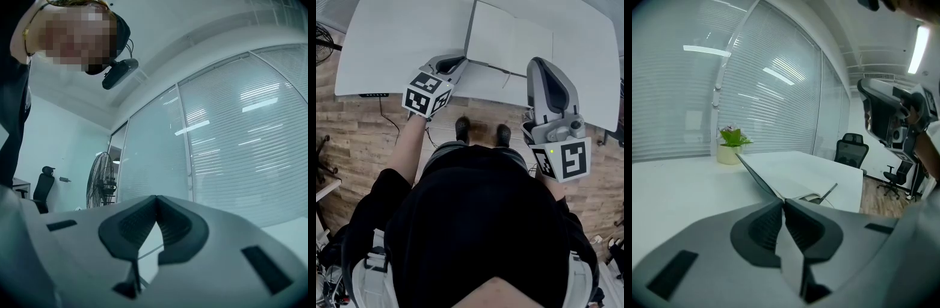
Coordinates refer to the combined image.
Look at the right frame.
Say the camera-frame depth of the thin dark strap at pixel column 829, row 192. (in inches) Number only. 9.6
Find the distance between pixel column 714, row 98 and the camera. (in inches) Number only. 14.0
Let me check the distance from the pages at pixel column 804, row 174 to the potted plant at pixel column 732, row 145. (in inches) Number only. 12.4
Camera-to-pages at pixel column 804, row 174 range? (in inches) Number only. 13.9
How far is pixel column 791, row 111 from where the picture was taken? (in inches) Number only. 29.6
